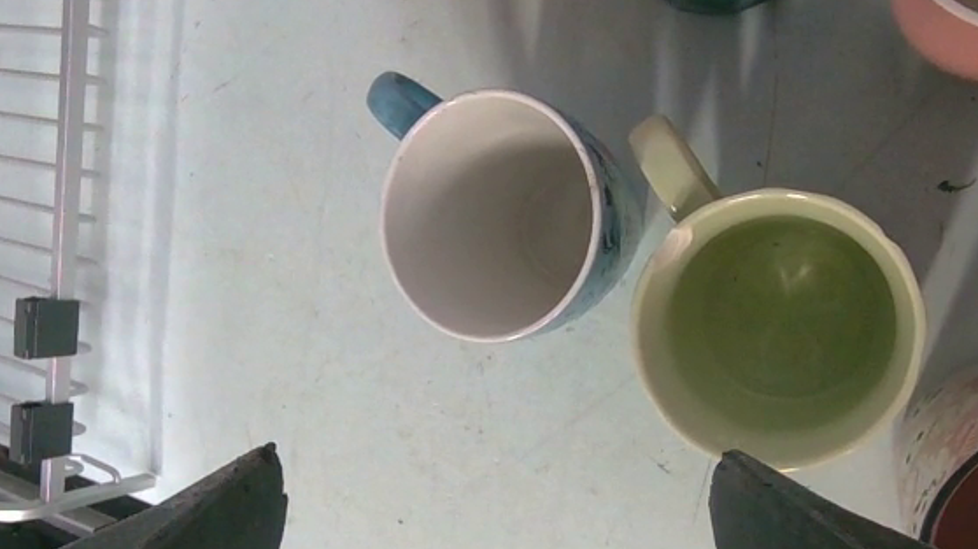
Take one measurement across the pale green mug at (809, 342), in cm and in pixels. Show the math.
Actual size ~ 8.6 cm
Edges: (647, 266), (910, 390)
Apparent size = sqrt((910 - 647)**2 + (390 - 266)**2) = 291 px
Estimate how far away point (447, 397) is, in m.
0.383
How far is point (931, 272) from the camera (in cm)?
28.8
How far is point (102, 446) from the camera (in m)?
0.495
